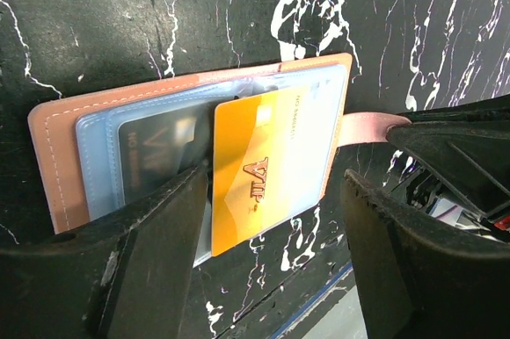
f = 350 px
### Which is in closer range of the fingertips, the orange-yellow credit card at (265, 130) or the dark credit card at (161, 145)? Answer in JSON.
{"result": "orange-yellow credit card"}

